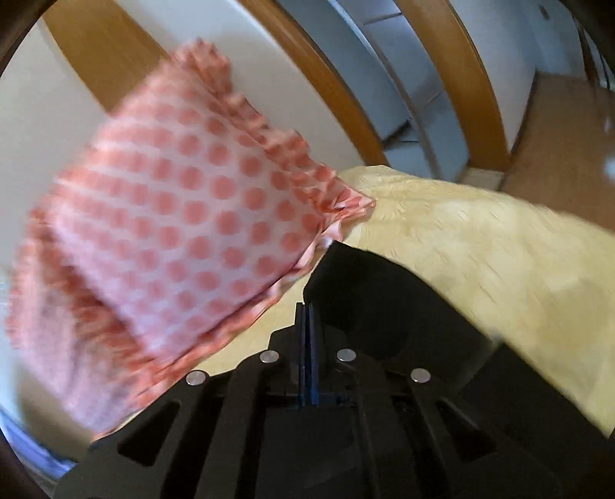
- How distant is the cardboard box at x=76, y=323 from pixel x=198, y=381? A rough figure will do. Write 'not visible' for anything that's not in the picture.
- not visible
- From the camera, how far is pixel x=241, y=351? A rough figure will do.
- ~26 cm
